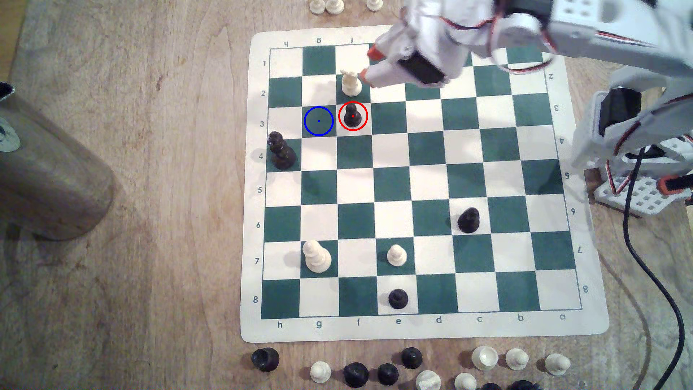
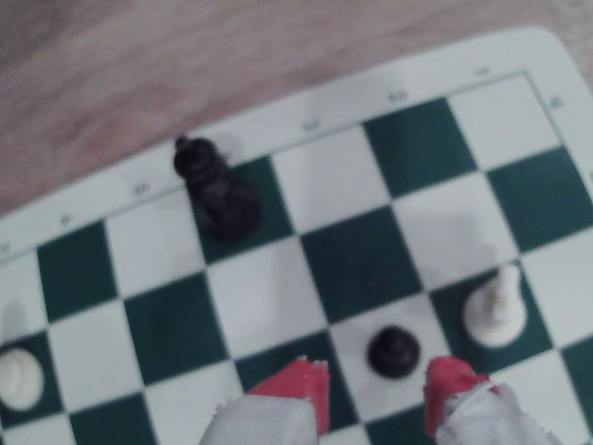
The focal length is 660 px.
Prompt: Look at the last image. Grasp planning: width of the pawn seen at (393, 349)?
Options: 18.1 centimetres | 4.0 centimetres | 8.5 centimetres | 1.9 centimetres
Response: 1.9 centimetres

